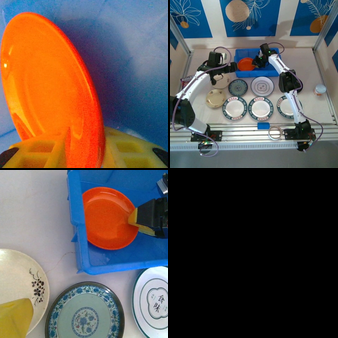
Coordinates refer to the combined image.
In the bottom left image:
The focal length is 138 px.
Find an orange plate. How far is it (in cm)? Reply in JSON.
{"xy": [107, 217], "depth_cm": 32.2}
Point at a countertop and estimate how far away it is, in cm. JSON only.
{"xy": [28, 212], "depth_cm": 27.4}
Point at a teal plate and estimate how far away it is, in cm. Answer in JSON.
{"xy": [84, 317], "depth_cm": 26.4}
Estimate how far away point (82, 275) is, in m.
0.285
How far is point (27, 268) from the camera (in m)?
0.243
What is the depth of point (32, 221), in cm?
27.2
